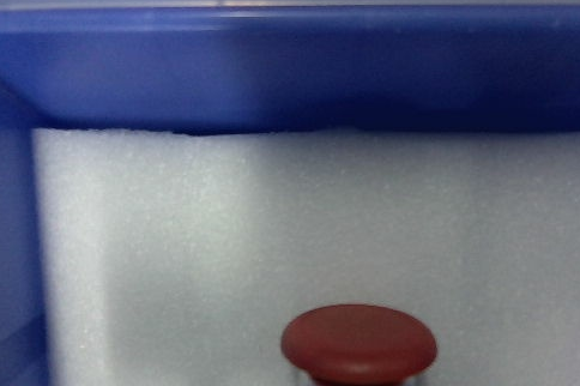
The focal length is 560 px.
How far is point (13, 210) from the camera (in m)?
0.14
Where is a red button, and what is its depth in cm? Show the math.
Position in the image: (354, 348)
Endpoints: (282, 348), (436, 348)
Apparent size = 436 − 282 = 154 px
True size ≈ 3.8 cm
Depth = focal length × true size / apparent size = 560 × 3.8 / 154 = 13.8 cm
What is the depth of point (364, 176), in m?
0.16
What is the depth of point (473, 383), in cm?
16.4
